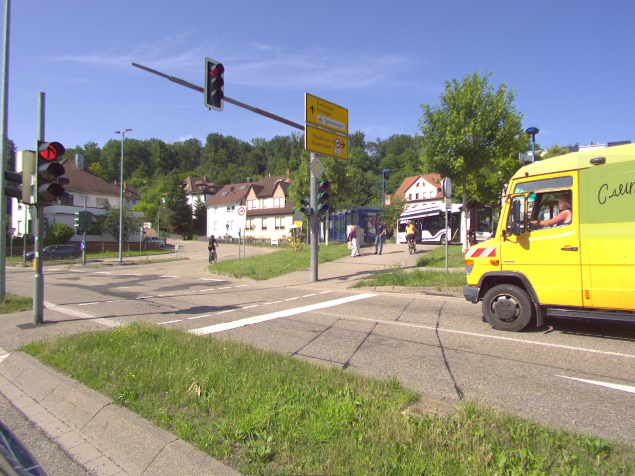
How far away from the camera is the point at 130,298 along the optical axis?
11.7 metres

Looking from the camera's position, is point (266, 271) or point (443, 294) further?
point (266, 271)

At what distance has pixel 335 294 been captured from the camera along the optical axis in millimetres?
11638

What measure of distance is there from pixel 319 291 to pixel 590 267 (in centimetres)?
789

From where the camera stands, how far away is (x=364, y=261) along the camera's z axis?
2044 cm

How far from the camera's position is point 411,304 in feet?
31.1

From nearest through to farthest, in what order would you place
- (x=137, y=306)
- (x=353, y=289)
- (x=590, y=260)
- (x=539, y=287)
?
(x=590, y=260)
(x=539, y=287)
(x=137, y=306)
(x=353, y=289)

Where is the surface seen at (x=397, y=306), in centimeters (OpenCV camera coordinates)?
(186, 154, 922)

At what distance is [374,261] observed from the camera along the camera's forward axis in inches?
795

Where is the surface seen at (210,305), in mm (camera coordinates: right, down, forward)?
(-2789, 1714, 10292)

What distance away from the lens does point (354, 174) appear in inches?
1038

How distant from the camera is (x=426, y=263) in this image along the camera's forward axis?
1676cm

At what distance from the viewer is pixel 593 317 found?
5482 millimetres

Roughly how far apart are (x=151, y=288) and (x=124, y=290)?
93 centimetres

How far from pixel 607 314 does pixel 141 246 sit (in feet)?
172

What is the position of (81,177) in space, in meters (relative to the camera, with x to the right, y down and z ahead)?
(-31.25, -7.78, 52.12)

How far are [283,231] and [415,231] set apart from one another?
40.9 meters

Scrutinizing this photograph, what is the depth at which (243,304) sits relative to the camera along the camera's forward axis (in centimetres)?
1027

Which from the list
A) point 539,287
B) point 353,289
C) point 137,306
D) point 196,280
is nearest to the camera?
point 539,287

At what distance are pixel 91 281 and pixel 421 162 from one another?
16184 millimetres

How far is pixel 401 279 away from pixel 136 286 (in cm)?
1033

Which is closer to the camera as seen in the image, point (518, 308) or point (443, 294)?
point (518, 308)

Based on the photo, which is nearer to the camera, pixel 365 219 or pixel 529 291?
pixel 529 291
